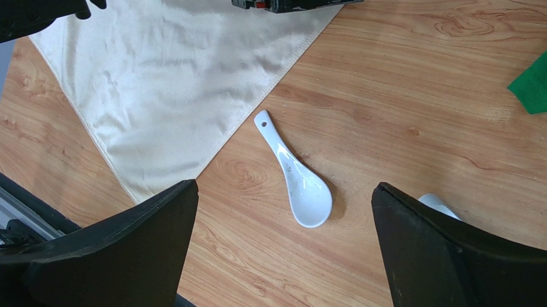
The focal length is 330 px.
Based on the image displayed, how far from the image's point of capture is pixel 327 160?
321 millimetres

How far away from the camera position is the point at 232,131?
0.372m

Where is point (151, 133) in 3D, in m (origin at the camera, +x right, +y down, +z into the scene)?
(-0.159, -0.026, 0.429)

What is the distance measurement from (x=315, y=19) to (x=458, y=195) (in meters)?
0.220

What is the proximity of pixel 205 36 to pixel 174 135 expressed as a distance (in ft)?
0.421

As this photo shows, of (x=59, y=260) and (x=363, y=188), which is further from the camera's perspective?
(x=363, y=188)

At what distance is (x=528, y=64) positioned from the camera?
0.825ft

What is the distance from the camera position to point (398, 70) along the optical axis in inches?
11.65

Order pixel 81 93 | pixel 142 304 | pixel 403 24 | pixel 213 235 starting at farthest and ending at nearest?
pixel 81 93
pixel 213 235
pixel 403 24
pixel 142 304

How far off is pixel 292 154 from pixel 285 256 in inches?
4.16

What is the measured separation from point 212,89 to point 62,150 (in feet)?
0.949

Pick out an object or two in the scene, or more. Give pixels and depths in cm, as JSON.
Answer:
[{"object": "spoon", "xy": [297, 176], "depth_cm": 32.6}]

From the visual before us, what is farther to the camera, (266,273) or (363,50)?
(266,273)

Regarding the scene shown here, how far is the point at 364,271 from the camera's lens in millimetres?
298

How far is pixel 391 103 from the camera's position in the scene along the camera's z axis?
29.7cm

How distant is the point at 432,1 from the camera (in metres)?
0.287

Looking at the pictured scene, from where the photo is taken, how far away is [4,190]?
57.2 cm

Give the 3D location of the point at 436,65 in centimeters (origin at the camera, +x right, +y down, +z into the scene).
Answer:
(14.5, -7.9, 28.2)
